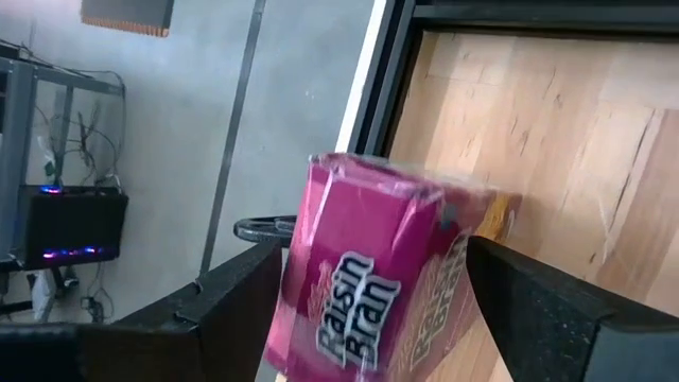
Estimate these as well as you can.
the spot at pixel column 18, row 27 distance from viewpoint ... 3.38 m
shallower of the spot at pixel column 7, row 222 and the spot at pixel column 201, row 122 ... the spot at pixel column 201, row 122
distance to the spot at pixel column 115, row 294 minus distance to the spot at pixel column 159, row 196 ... 0.39 m
